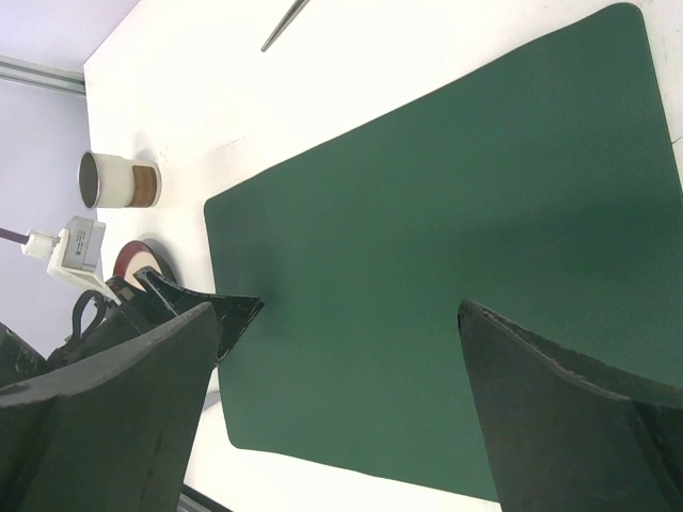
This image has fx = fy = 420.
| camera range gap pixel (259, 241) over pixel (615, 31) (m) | 0.215 |
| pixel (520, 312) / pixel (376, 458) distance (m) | 0.183 |
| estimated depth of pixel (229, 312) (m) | 0.370 |
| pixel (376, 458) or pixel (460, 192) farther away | pixel (376, 458) |
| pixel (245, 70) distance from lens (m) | 0.442 |
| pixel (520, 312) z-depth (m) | 0.269 |
